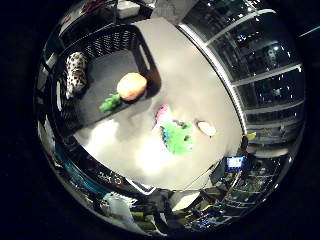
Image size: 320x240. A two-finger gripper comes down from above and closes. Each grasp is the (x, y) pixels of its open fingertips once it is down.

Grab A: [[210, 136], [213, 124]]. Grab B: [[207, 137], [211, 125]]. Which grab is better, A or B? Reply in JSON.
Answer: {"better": "B", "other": "slips"}

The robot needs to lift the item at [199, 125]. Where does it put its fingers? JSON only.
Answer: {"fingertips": [[204, 136], [209, 123]]}

